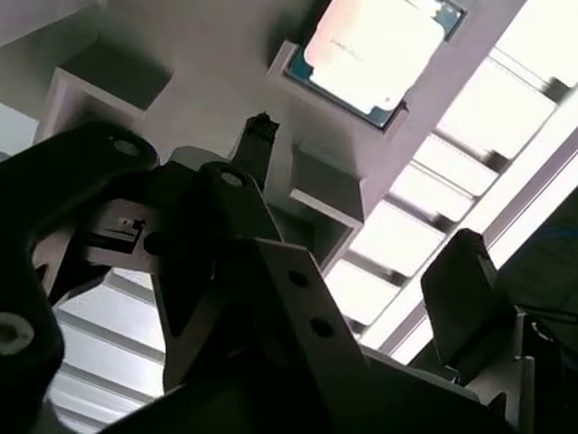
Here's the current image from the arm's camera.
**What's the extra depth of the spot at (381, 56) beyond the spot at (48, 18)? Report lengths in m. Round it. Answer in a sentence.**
The spot at (381, 56) sits 0.03 m further back.

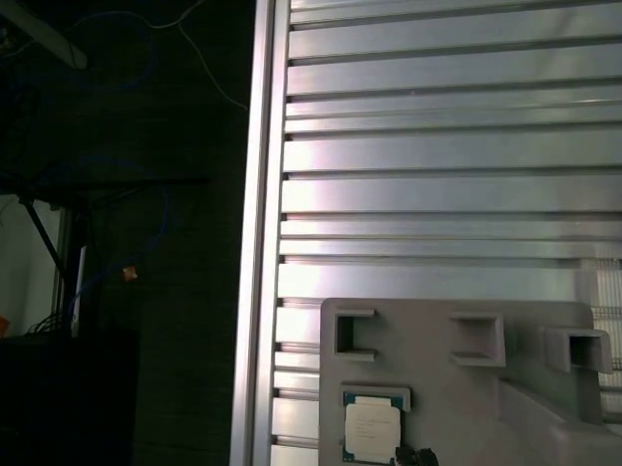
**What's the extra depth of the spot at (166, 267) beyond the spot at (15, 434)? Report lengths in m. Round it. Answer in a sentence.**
The spot at (166, 267) sits 0.29 m further back.

